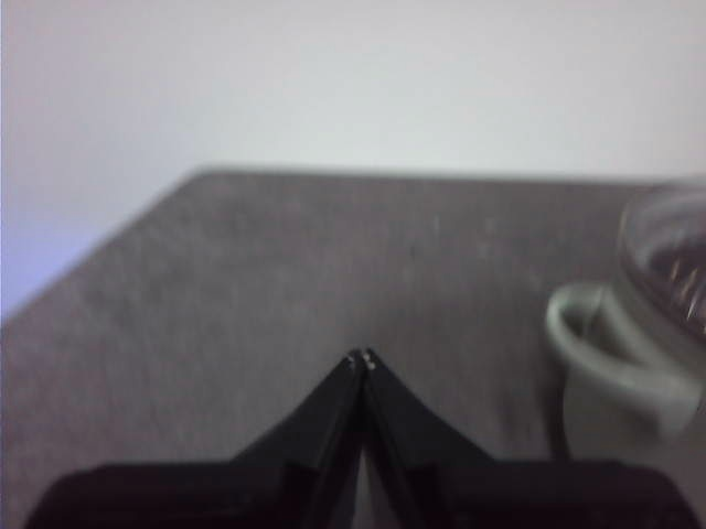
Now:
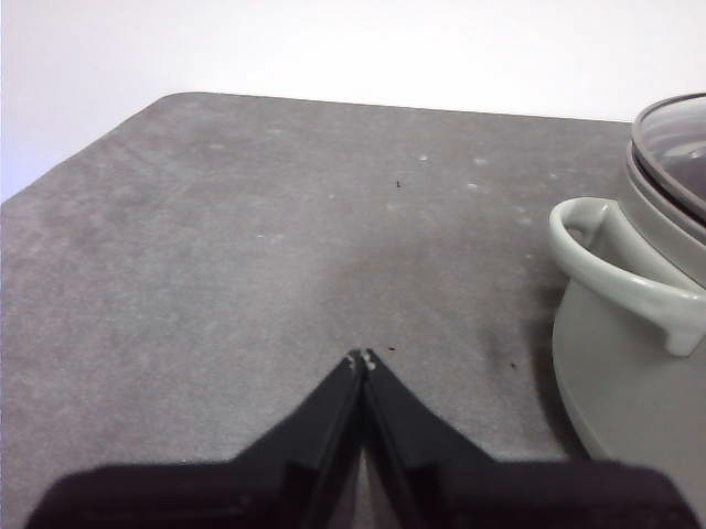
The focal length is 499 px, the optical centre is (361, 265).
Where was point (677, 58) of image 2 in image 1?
[677, 120]
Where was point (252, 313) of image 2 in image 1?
[278, 382]
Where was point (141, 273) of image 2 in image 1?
[176, 346]
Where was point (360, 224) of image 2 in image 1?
[377, 291]
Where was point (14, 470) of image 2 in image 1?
out of view
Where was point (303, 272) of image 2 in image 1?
[325, 340]
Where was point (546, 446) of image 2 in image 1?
hidden
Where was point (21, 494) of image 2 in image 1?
out of view
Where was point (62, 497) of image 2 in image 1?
on the gripper
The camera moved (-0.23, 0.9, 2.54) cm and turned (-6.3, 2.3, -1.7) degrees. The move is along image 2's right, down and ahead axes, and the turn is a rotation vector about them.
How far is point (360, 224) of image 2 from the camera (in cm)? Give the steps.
Same point in image 1: (377, 291)
Lens distortion: small
Corrected for the turn = (377, 291) rotated by (6.3, -2.3, 1.7) degrees = (357, 236)
Shift in y = 236 - 224 = 12 px
Pixels from centre = 236 - 265 = -29 px
Depth = (focal length * move down - pixels from centre * move ahead) / shift = (499 * 0.9 - (-29) * 2.54) / 12 = (449.1 - (-73.66)) / 12 = 522.76 / 12 = 43.6 cm
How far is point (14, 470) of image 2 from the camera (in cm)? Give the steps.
Same point in image 1: out of view, so can't triangulate
Depth: about 22.7 cm
